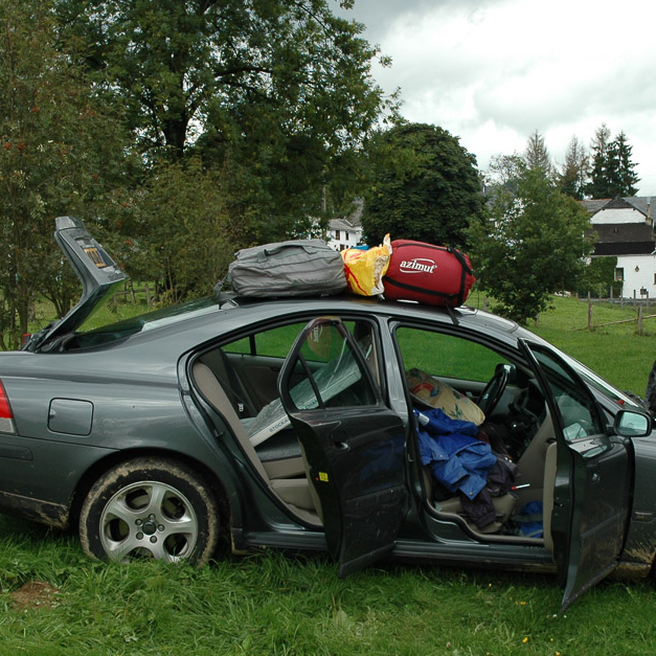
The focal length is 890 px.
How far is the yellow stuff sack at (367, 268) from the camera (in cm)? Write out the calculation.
Edges: (388, 233), (353, 292)
True span ≈ 37.1 cm
Span in pixels = √((388 - 353)² + (292 - 233)²) = 69 px
Depth = focal length × true span / span in pixels = 890 × 37.1 / 69 = 478.5 cm
